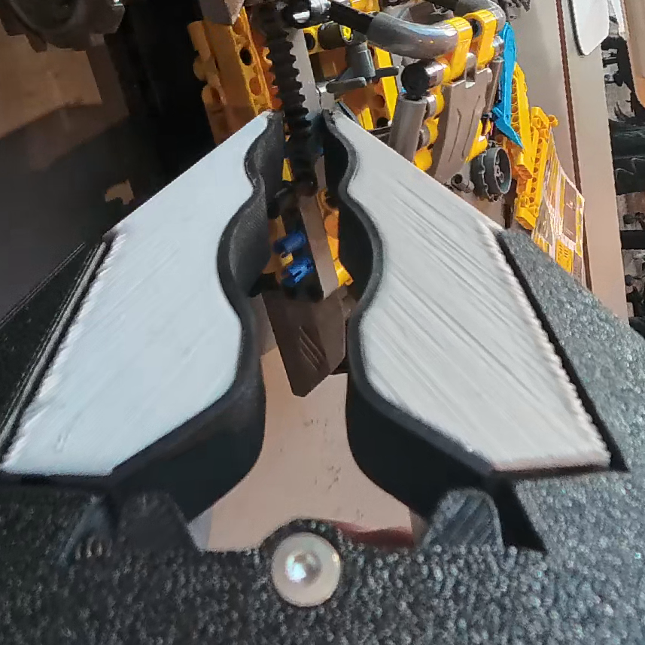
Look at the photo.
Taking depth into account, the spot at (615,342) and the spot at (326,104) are 0.093m apart.
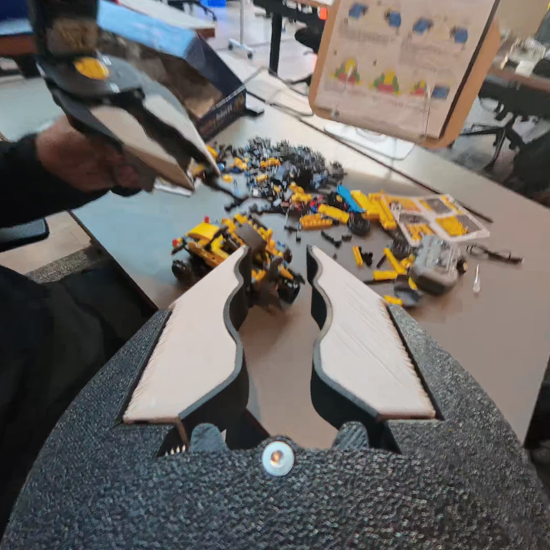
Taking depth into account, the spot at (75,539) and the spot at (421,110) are 0.764m apart.
